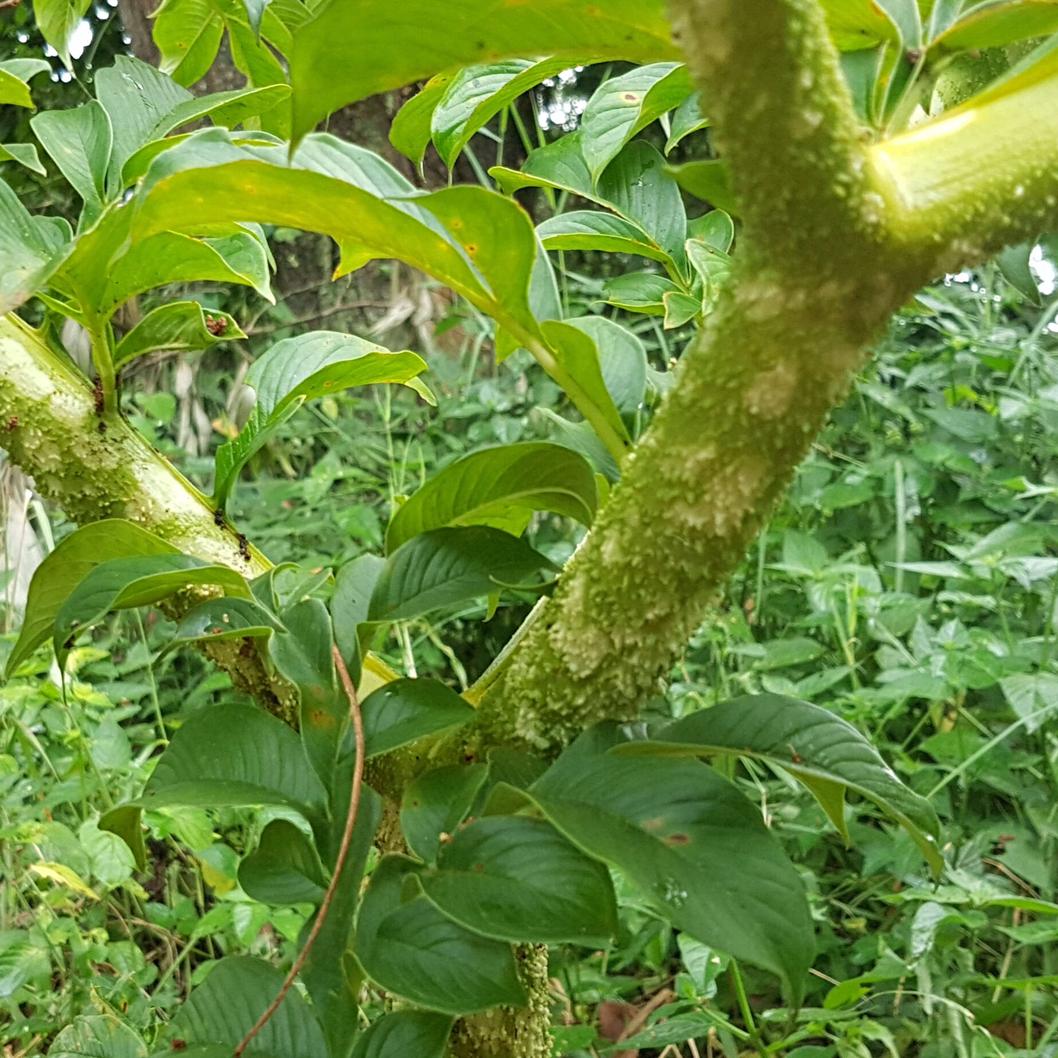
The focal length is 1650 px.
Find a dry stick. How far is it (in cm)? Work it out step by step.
Position in the image: (339, 853)
Edges: (238, 1056), (339, 649)
Apparent span = √((339 − 238)² + (1056 − 649)²) = 419 px
Real span ≈ 15.2 cm
Distance = focal length × real span / apparent span = 1650 × 15.2 / 419 = 59.9 cm
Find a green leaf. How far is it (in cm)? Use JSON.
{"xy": [466, 19], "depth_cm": 49.7}
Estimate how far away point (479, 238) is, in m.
0.587
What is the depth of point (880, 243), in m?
0.493
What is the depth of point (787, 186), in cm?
47.6
